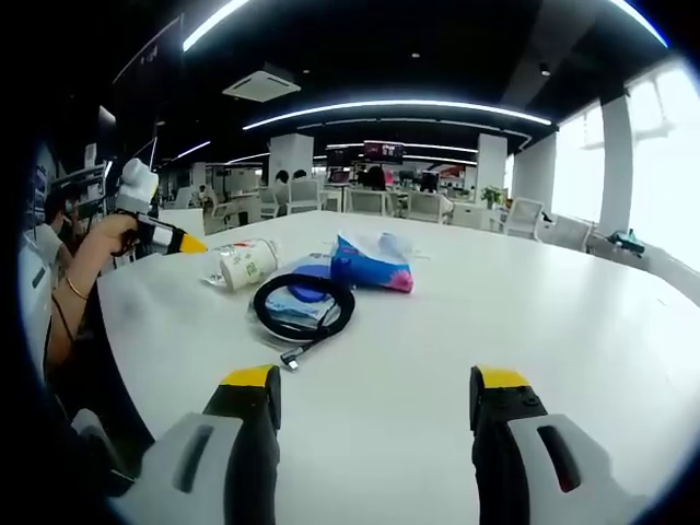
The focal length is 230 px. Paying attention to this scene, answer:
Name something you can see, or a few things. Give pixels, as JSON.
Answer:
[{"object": "cable", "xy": [304, 306]}]

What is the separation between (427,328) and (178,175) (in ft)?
20.03

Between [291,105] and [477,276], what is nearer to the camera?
[477,276]

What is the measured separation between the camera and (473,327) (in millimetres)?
274

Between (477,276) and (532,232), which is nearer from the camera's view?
(477,276)

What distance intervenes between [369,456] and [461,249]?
599 mm

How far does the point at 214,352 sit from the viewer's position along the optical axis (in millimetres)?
206

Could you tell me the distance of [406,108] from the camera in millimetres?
3550

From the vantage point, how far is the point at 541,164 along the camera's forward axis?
95.35 inches

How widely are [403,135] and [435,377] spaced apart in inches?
210.26

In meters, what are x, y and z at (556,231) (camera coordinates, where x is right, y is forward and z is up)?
(1.922, 1.762, 0.358)

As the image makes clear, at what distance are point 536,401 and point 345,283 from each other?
13.43 inches

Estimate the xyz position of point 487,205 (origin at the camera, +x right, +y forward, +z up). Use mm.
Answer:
(1366, 2334, 703)

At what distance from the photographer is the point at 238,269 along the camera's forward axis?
1.120 feet

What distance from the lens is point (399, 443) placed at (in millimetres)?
131

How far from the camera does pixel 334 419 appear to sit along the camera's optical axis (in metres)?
0.15

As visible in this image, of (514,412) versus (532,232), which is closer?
(514,412)

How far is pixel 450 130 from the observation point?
13.955ft
